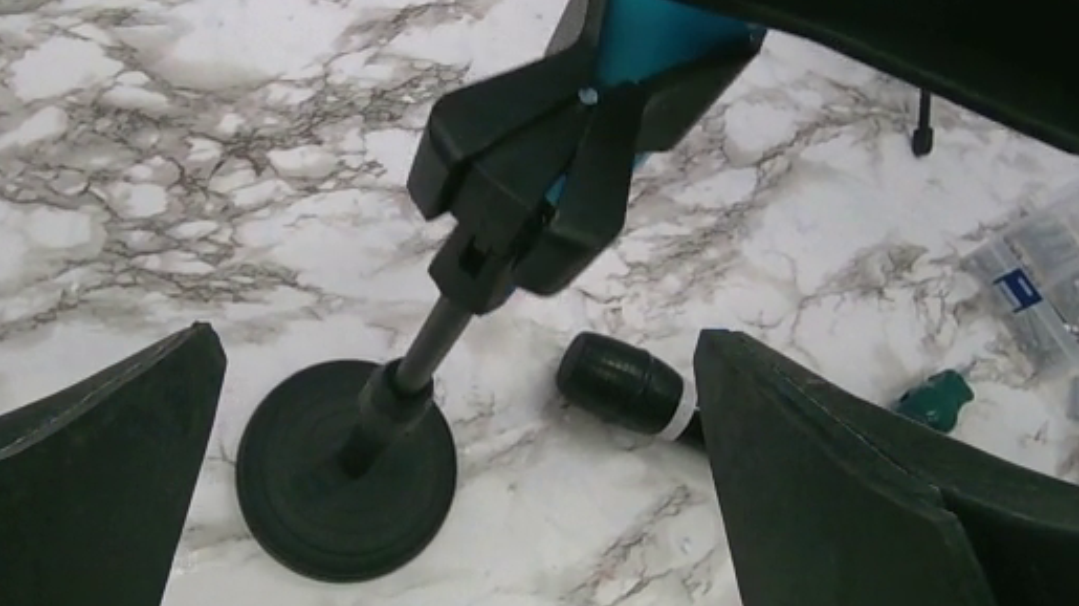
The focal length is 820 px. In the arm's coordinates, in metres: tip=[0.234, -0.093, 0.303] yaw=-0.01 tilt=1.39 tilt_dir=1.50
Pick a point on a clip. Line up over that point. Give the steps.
Clip: pixel (524, 156)
Spot straight below the gripper: (318, 564)
Gap right in the picture ≈ 0.006 m
Gap up in the picture ≈ 0.030 m
Picture right, in the arm's axes = (cos(yaw), sin(yaw)) = (cos(-0.01), sin(-0.01)) = (1.000, -0.010)
Picture up, in the arm's axes = (-sin(yaw), cos(yaw)) = (0.010, 1.000)
Move = gap right · picture right + gap up · picture up = 0.006 · (1.000, -0.010) + 0.030 · (0.010, 1.000) = (0.006, 0.030) m
Target = tip + move = (0.234, -0.093) + (0.006, 0.030) = (0.240, -0.063) m
Length of the move = √(0.006² + 0.030²) = 0.031 m
Lined up before the move (within 0.02 m)? 0.031 ≥ 0.02, so no
